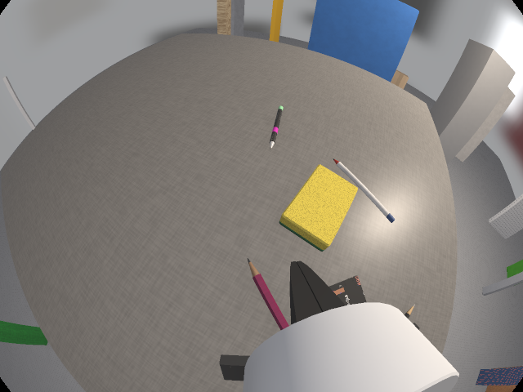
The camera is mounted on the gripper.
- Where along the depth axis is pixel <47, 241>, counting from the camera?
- 0.201 m.
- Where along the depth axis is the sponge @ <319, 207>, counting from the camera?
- 0.247 m.
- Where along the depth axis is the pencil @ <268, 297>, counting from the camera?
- 0.201 m.
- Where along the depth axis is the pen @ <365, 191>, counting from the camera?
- 0.290 m.
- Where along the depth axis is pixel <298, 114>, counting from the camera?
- 0.392 m.
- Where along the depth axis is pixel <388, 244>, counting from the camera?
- 0.251 m.
